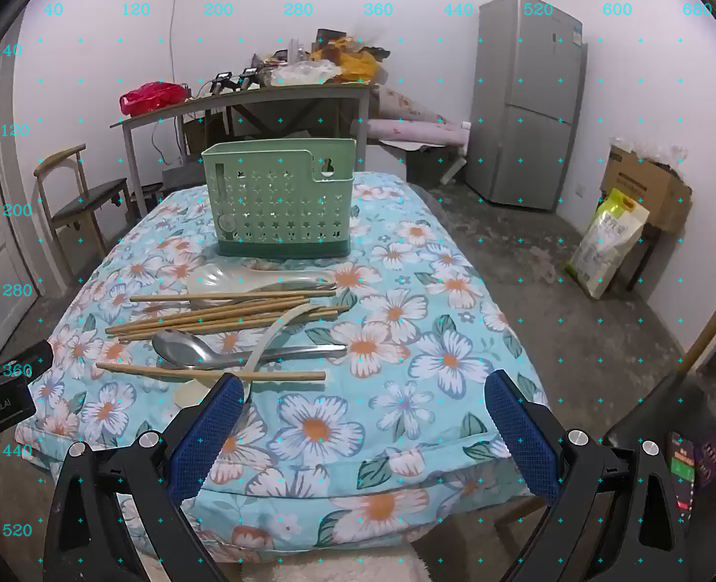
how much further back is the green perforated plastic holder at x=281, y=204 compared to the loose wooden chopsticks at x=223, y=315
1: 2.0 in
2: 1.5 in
1
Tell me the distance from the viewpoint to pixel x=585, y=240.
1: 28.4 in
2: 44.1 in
2
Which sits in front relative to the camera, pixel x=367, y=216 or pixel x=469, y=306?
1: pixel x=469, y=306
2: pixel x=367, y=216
1
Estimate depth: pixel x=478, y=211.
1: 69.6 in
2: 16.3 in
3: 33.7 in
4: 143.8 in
1
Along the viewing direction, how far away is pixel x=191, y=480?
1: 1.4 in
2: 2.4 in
2
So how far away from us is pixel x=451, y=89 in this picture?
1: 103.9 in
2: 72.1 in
2
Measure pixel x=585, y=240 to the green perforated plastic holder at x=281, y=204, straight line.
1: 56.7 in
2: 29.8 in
1
